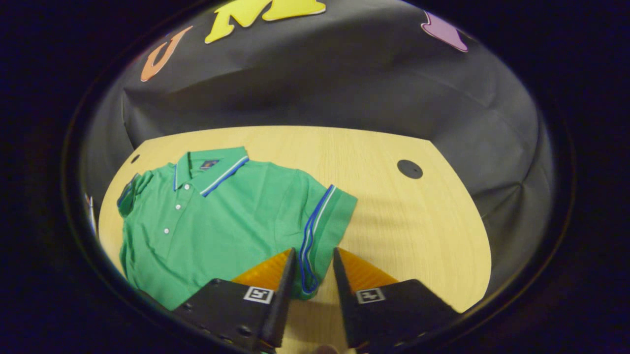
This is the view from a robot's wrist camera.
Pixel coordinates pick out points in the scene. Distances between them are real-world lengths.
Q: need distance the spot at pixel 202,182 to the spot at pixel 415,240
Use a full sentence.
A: The real-world distance between the spot at pixel 202,182 and the spot at pixel 415,240 is approximately 11.3 in.
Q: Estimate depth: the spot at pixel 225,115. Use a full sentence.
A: The distance between the lens and the spot at pixel 225,115 is 13.7 in.
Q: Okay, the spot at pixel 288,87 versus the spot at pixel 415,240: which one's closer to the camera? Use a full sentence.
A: Of the spot at pixel 288,87 and the spot at pixel 415,240, the camera is closer to the spot at pixel 415,240.
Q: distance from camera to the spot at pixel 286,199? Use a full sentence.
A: The picture puts the spot at pixel 286,199 at a depth of 7.4 in.
